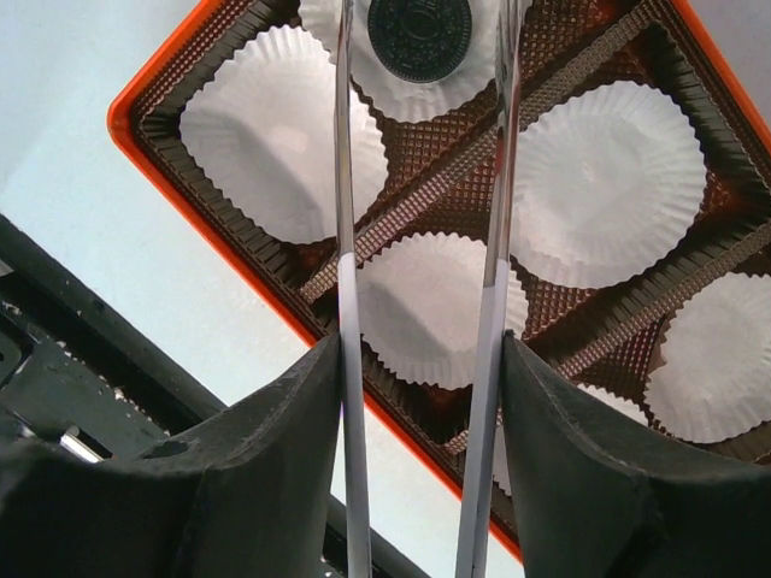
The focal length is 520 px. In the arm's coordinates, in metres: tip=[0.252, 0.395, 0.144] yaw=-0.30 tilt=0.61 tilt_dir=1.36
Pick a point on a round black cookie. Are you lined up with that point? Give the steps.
Round black cookie: pixel (421, 29)
Going straight down, the gripper lands at: (436, 257)
Error right in the picture ≈ -0.008 m
Error up in the picture ≈ 0.103 m
Picture right, in the arm's axes = (cos(yaw), sin(yaw)) = (cos(-0.30), sin(-0.30)) = (0.955, -0.296)
Picture up, in the arm's axes = (-sin(yaw), cos(yaw)) = (0.296, 0.955)
Move = error right · picture right + error up · picture up = -0.008 · (0.955, -0.296) + 0.103 · (0.296, 0.955) = (0.023, 0.101) m
Target = tip + move = (0.252, 0.395) + (0.023, 0.101) = (0.275, 0.496) m
Distance to move = √(0.023² + 0.101²) = 0.104 m
Lined up (within 0.02 m)? 0.104 ≥ 0.02, so no
